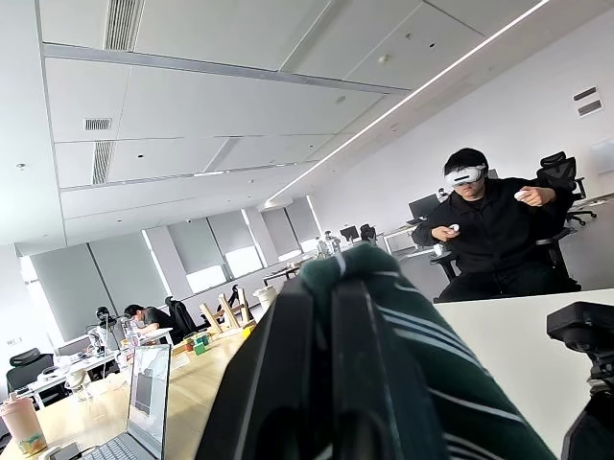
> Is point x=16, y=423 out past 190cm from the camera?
No.
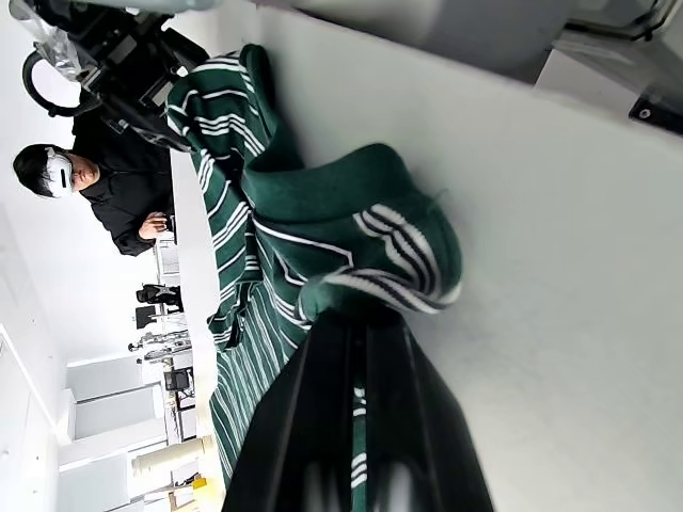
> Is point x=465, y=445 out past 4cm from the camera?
Yes.
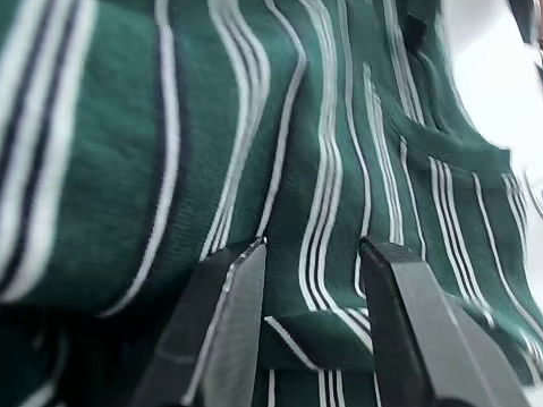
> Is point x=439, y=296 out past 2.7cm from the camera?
Yes.
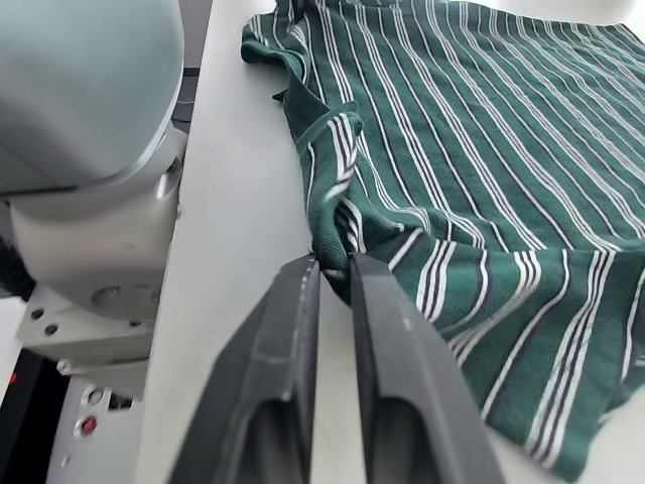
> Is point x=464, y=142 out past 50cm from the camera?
No.
